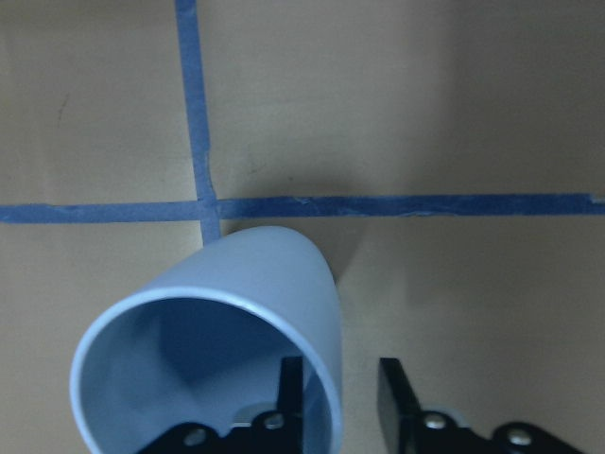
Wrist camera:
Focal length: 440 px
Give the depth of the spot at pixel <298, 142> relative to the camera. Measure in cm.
20.5
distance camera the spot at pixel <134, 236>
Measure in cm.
22.9
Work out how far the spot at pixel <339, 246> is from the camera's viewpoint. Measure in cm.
21.6
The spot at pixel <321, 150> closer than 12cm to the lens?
No
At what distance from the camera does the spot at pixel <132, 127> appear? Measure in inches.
8.4
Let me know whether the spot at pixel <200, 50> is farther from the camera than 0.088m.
Yes
